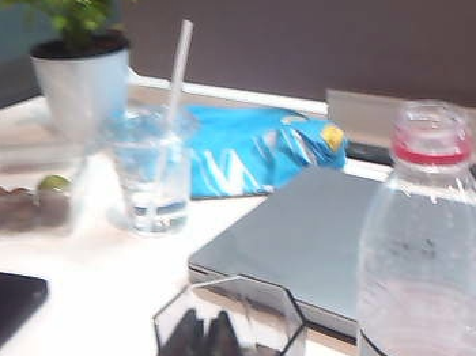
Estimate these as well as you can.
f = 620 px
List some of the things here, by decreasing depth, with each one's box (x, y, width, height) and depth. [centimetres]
1. blue plastic package: [188, 106, 157, 92]; 73.4 cm
2. white straw: [166, 19, 27, 111]; 63.8 cm
3. glass cup: [109, 107, 85, 127]; 57.5 cm

